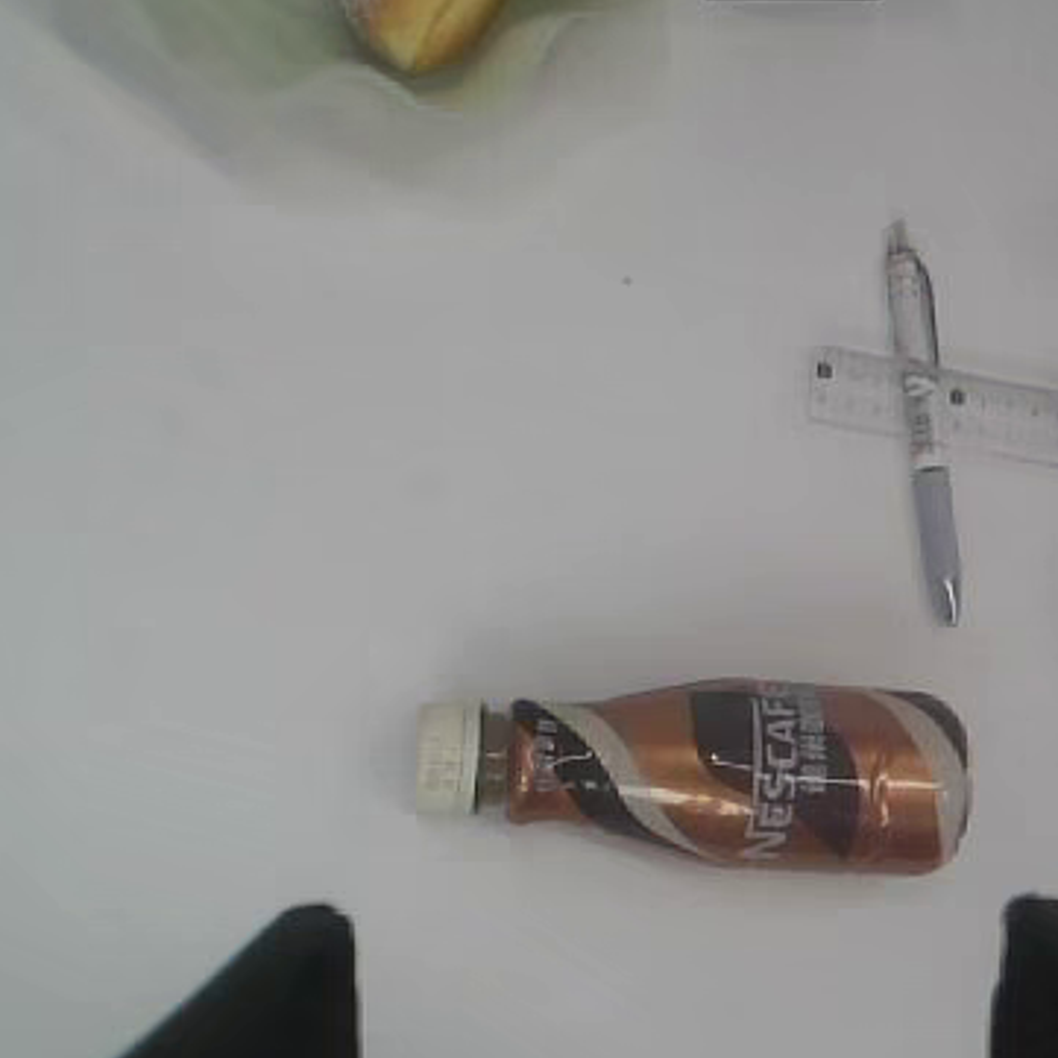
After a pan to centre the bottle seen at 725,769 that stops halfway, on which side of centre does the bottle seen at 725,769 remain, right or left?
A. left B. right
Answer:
B.
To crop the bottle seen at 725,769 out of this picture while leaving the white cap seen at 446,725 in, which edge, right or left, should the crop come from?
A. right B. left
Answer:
A.
